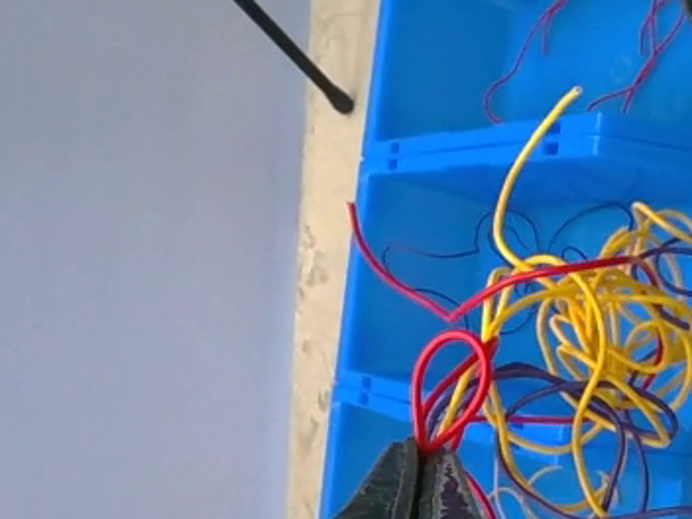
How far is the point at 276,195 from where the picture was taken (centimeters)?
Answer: ~84.8 centimeters
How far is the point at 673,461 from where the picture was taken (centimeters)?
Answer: ~35.7 centimeters
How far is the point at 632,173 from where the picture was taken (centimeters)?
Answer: ~38.3 centimeters
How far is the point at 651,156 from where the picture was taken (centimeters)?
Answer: ~36.4 centimeters
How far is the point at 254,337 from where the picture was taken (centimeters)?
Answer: ~81.5 centimeters
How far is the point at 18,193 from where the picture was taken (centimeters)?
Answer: ~72.1 centimeters
